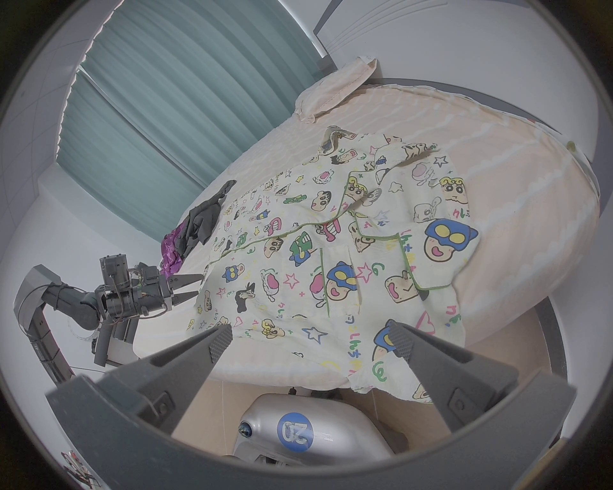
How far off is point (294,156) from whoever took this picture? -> 19 in
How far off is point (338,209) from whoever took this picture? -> 10 in
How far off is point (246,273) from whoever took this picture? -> 12 in
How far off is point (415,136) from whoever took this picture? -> 10 in
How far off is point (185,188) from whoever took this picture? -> 64 in
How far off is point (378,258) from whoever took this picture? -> 6 in
